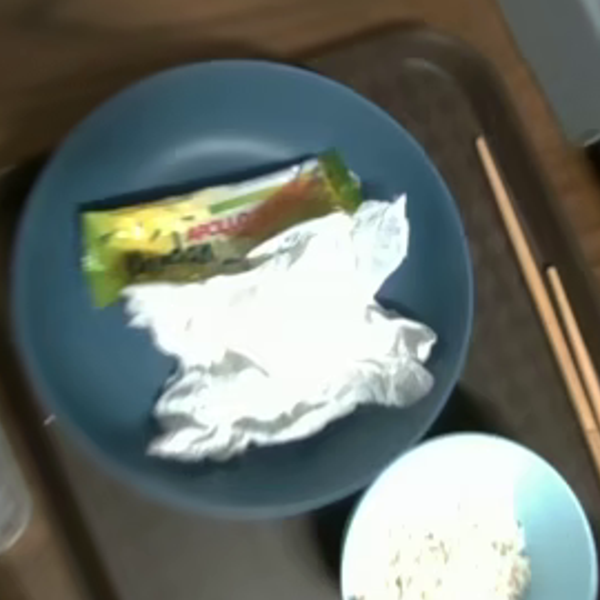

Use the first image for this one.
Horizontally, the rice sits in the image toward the right.
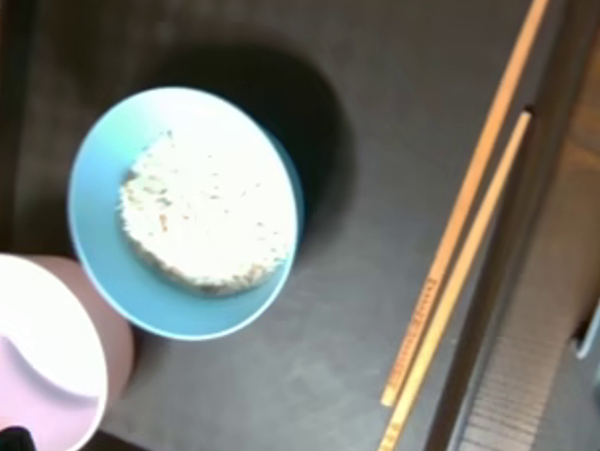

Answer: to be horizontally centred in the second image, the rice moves right.
